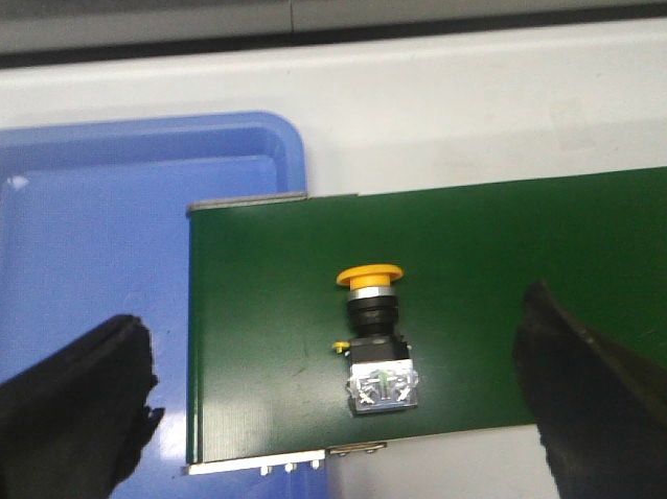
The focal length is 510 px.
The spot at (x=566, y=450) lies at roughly 0.087m from the camera.
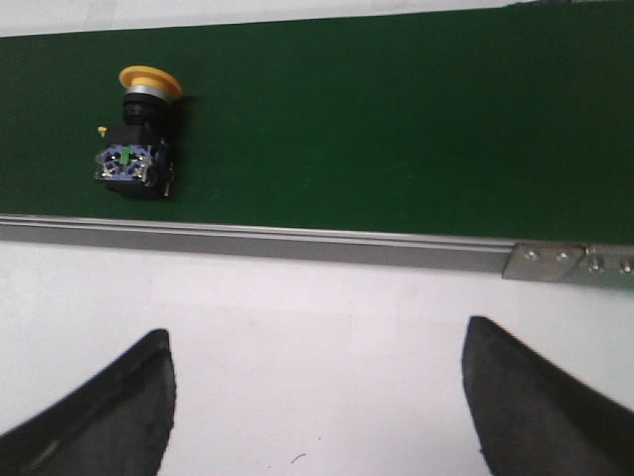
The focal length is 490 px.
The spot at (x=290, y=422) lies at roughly 0.323m from the camera.
